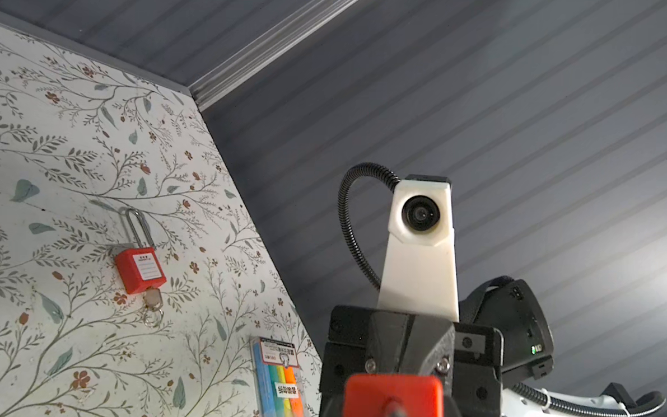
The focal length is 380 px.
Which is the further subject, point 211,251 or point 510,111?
point 510,111

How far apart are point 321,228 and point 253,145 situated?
0.22m

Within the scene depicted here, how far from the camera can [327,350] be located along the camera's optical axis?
22.5 cm

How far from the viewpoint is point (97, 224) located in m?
0.47

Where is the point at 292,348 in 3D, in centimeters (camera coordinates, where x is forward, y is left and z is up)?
(64.9, 6.4, -21.8)

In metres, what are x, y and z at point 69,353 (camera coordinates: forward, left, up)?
(0.381, 0.234, -0.122)

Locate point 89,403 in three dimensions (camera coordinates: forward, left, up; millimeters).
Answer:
(375, 214, -163)

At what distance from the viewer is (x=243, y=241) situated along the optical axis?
0.71 m

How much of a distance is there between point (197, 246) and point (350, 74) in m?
0.42

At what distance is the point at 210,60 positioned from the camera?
80.2 centimetres

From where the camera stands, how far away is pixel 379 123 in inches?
29.74

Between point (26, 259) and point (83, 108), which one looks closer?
point (26, 259)

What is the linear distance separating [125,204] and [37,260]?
135 millimetres

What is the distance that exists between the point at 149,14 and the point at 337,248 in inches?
19.41

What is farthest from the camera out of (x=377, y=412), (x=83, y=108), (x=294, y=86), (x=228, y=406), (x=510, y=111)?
(x=294, y=86)

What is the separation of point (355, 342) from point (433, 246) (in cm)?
6.6

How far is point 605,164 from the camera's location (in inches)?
24.73

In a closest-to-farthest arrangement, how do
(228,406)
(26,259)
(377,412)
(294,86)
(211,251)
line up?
(377,412)
(26,259)
(228,406)
(211,251)
(294,86)

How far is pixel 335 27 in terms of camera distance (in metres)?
0.78

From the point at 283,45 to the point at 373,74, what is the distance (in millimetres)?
198

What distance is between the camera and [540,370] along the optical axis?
25.9 cm

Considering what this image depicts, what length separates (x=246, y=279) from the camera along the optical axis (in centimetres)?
66.6

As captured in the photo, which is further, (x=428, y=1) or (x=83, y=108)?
(x=428, y=1)
